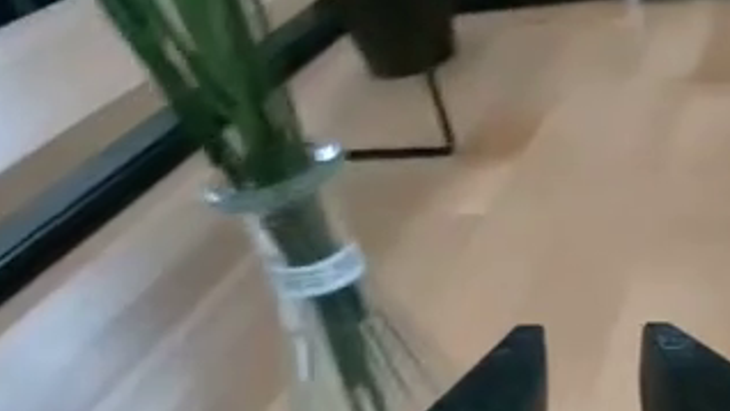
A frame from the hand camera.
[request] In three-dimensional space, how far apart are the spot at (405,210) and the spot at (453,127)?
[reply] 4.2 inches.
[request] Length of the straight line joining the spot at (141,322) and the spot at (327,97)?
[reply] 11.3 inches.
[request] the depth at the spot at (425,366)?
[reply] 12.8 inches.
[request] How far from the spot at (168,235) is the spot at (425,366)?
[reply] 9.9 inches.
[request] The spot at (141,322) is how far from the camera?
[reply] 17.1 inches.
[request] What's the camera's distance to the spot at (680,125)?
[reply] 17.1 inches.
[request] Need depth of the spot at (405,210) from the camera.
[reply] 17.7 inches.
